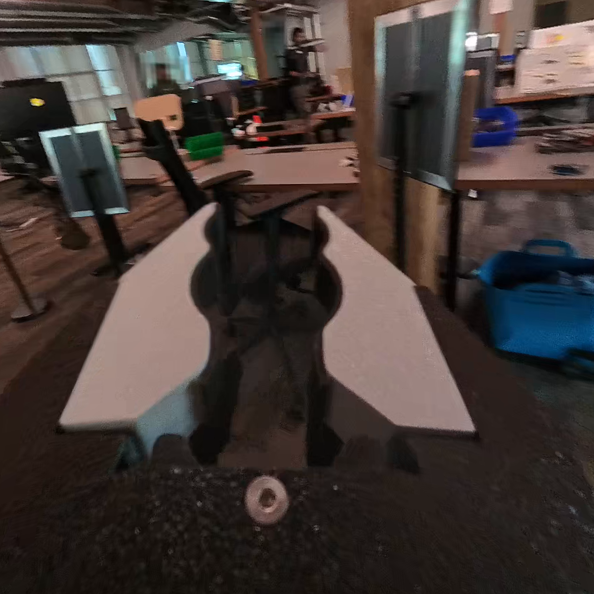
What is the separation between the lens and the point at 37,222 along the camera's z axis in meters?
4.319

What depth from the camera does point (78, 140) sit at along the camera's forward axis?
1.084 meters

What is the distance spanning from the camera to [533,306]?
1.449m

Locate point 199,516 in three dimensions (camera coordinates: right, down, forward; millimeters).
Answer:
(-13, 28, 52)

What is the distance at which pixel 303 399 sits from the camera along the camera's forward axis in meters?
1.517

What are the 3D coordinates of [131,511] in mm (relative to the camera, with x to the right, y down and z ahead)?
(-22, 28, 51)

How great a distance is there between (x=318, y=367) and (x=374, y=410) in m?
0.013

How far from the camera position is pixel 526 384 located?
1.484 m

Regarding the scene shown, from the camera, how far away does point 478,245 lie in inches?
93.14

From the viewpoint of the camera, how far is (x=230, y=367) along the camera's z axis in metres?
1.675

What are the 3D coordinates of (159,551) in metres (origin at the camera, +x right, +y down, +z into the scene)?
(-0.017, 0.031, 0.048)

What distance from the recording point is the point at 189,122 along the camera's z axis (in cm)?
233.6

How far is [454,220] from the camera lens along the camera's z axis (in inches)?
61.39

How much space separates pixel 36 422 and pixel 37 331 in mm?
2624
